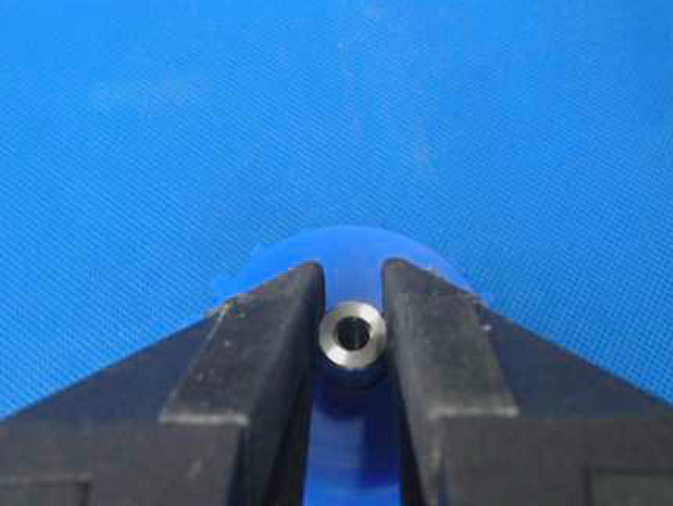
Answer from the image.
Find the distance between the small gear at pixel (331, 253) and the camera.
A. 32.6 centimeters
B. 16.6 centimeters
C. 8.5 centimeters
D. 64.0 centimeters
B
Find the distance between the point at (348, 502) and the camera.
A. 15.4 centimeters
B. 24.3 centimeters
A
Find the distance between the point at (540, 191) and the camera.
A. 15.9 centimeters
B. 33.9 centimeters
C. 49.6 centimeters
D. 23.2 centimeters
D
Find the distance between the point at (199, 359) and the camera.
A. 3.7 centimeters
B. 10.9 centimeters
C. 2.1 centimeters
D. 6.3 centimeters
B
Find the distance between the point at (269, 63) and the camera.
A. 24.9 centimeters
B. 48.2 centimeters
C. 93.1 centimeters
A
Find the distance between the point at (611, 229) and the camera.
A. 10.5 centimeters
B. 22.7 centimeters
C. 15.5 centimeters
B
